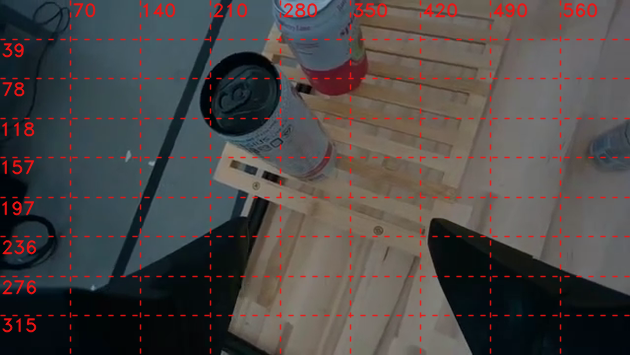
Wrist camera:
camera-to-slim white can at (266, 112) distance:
18.8cm.
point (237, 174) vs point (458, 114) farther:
Point (237, 174).
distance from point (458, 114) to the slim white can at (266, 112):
20.4cm.
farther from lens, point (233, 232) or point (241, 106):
Point (241, 106).
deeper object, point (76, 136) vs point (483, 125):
Point (76, 136).
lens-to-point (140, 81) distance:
179.3cm.
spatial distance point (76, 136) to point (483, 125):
216.5cm.
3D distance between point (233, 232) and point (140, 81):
204.8cm.
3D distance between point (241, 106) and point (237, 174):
17.8cm.
